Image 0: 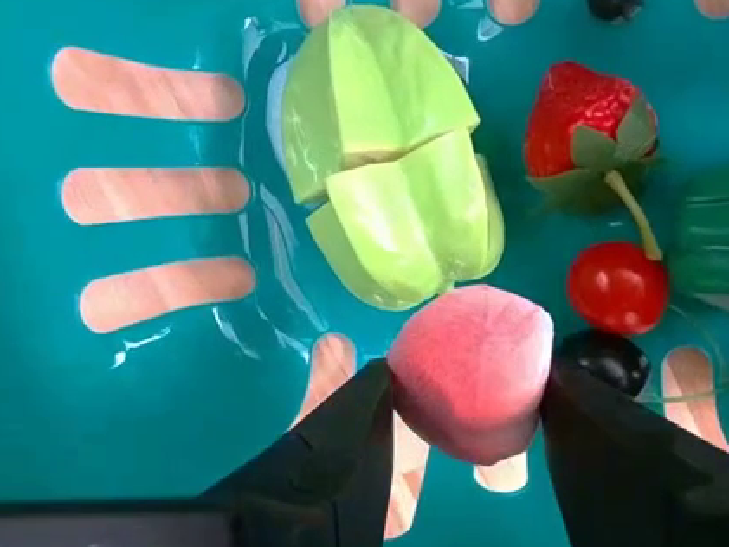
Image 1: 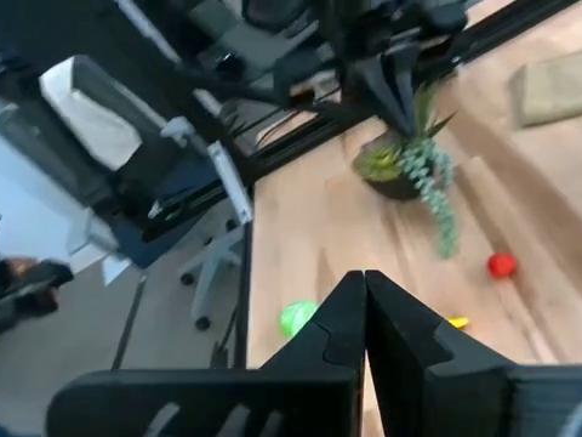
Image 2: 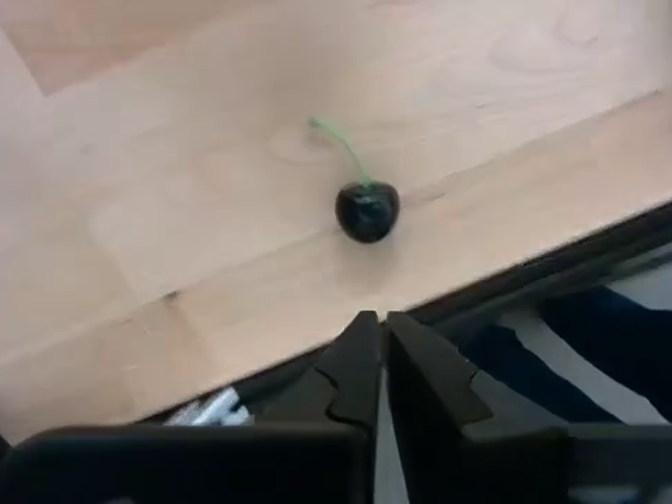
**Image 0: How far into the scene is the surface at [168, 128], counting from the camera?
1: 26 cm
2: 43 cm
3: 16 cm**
3: 16 cm

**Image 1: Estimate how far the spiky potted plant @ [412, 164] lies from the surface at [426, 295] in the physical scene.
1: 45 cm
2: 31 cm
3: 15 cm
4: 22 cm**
3: 15 cm

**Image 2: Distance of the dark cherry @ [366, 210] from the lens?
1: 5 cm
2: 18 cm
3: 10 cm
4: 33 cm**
2: 18 cm

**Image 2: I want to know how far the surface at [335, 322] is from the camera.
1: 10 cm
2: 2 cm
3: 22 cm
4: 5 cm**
3: 22 cm

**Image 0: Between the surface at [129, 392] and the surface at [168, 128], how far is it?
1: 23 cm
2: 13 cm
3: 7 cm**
3: 7 cm

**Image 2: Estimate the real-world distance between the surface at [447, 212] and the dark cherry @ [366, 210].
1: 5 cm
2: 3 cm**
1: 5 cm

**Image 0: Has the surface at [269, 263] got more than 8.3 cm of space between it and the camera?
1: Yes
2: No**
1: Yes

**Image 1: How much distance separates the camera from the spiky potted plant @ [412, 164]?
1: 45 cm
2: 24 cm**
1: 45 cm

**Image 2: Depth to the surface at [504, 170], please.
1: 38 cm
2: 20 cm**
2: 20 cm

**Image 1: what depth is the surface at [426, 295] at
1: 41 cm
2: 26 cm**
1: 41 cm

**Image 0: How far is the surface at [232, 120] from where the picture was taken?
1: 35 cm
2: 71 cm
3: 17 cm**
3: 17 cm

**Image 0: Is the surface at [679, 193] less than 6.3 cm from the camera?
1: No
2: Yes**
1: No

